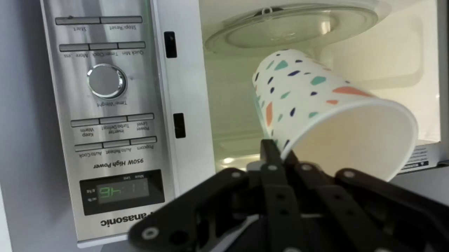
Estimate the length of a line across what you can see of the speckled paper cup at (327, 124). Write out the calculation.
Actual span ≈ 12.8 cm
Edges: (252, 85), (404, 164)
Span in pixels = √((404 - 252)² + (164 - 85)²) = 171 px
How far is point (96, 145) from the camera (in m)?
0.223
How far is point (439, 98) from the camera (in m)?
0.348
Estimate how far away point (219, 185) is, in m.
0.110
